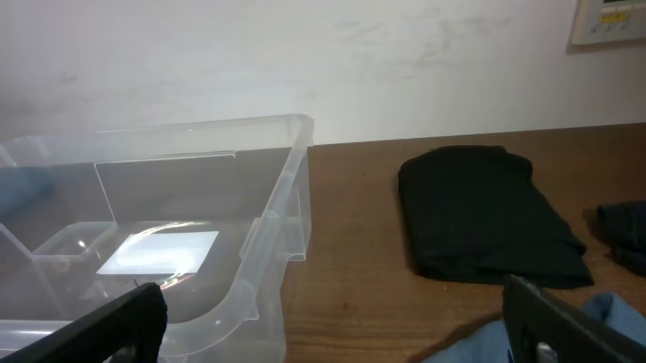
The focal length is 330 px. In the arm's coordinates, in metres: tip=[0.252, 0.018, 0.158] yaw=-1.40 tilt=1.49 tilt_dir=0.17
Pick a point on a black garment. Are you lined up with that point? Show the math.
Black garment: pixel (490, 232)
Going straight down, the gripper lands: below the picture
Error right in the picture ≈ 0.155 m
Error up in the picture ≈ 0.193 m
Picture right, in the arm's axes = (cos(yaw), sin(yaw)) = (cos(-1.40), sin(-1.40)) = (0.170, -0.985)
Picture up, in the arm's axes = (-sin(yaw), cos(yaw)) = (0.985, 0.170)
Move = error right * picture right + error up * picture up = 0.155 * (0.170, -0.985) + 0.193 * (0.985, 0.170) = (0.216, -0.120) m
New position = tip + move = (0.252, 0.018) + (0.216, -0.120) = (0.468, -0.102) m
Distance to move = sqrt(0.216^2 + (-0.120)^2) = 0.247 m
Lined up (within 0.02 m)? 0.247 >= 0.02, so no
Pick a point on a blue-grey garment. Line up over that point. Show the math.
Blue-grey garment: pixel (490, 347)
Going straight down, the gripper lands: below the picture
Error right in the picture ≈ 0.103 m
Error up in the picture ≈ 0.076 m
Picture right, in the arm's axes = (cos(yaw), sin(yaw)) = (cos(-1.40), sin(-1.40)) = (0.170, -0.985)
Picture up, in the arm's axes = (-sin(yaw), cos(yaw)) = (0.985, 0.170)
Move = error right * picture right + error up * picture up = 0.103 * (0.170, -0.985) + 0.076 * (0.985, 0.170) = (0.092, -0.089) m
New position = tip + move = (0.252, 0.018) + (0.092, -0.089) = (0.344, -0.071) m
Distance to move = sqrt(0.092^2 + (-0.089)^2) = 0.128 m
Lined up before moving (within 0.02 m)? 0.128 >= 0.02, so no
